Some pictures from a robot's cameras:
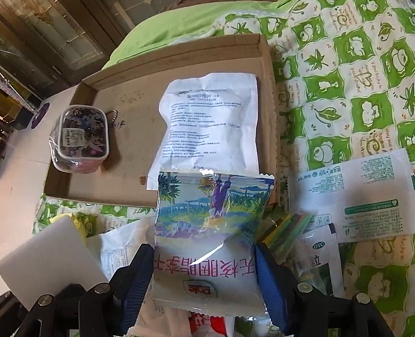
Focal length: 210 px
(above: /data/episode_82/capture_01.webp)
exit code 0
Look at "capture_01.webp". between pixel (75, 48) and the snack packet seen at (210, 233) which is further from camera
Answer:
pixel (75, 48)
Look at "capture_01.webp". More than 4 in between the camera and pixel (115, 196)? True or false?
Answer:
true
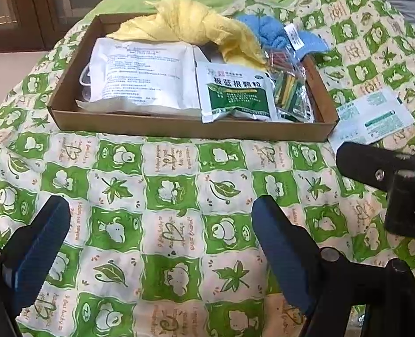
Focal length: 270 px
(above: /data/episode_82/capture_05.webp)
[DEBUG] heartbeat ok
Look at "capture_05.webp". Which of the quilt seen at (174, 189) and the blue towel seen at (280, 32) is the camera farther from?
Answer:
the blue towel
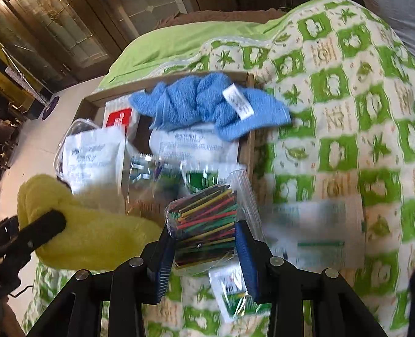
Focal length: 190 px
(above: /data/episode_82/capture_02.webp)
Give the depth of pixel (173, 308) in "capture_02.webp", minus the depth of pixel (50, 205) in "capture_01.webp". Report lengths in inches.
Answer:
-3.2 in
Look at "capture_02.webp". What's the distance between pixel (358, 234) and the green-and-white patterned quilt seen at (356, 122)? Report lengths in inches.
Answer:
4.2 in
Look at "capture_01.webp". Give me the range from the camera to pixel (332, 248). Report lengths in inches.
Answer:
5.3 in
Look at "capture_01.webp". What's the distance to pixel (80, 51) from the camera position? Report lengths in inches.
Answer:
46.5 in
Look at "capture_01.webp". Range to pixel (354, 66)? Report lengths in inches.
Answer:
6.1 in
